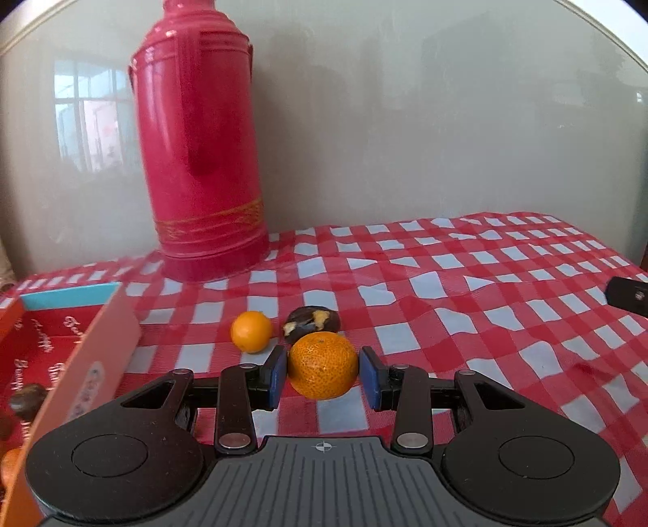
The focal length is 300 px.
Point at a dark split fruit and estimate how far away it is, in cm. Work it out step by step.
Position in the image: (312, 320)
Endpoints: (282, 330), (338, 314)
Size in pixels = sqrt((338 - 282)^2 + (330 - 314)^2) = 58 px
Physical size ≈ 4.4 cm
Depth = focal length * physical size / size in pixels = 300 * 4.4 / 58 = 22.8 cm
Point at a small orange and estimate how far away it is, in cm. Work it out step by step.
Position in the image: (251, 330)
Endpoints: (249, 353), (253, 311)
Size in pixels = sqrt((253 - 249)^2 + (353 - 311)^2) = 42 px
Physical size ≈ 3.3 cm
Depth = focal length * physical size / size in pixels = 300 * 3.3 / 42 = 23.6 cm
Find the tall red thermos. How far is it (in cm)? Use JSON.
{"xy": [199, 142], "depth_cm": 26.1}
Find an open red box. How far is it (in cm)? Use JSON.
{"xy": [101, 337], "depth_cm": 18.2}
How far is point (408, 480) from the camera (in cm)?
4.8
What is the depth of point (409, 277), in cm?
30.9
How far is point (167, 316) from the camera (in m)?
0.281
